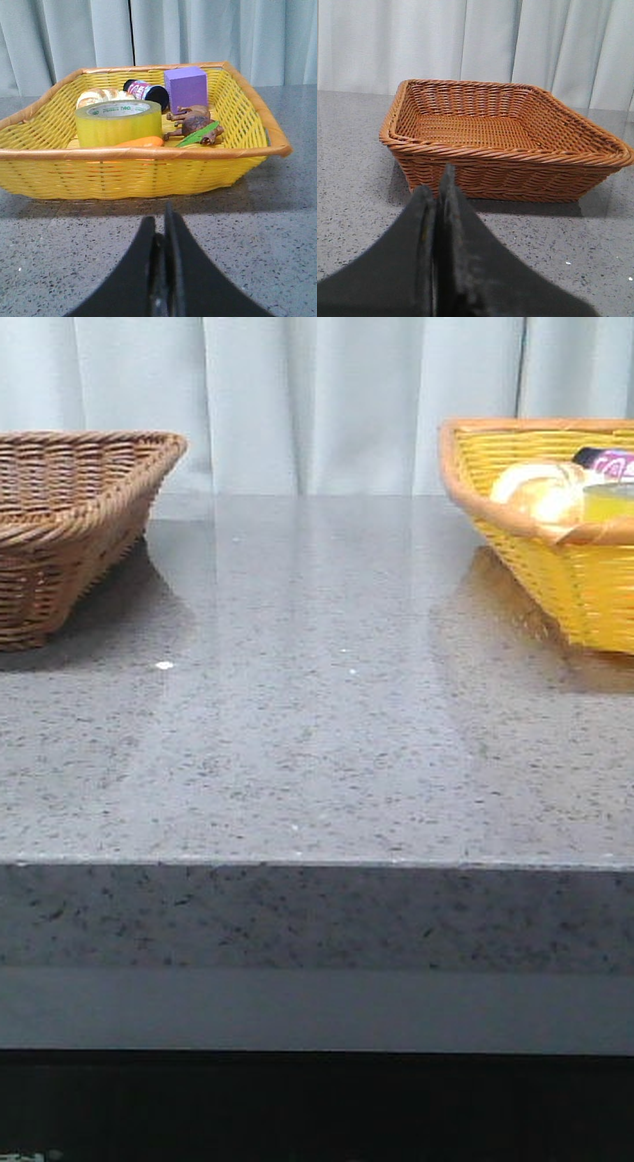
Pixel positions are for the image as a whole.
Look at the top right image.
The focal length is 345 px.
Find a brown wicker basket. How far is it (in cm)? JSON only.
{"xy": [504, 155], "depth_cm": 29.8}
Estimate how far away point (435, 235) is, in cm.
10.5
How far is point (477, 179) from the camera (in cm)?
32.3
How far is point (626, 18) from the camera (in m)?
0.743
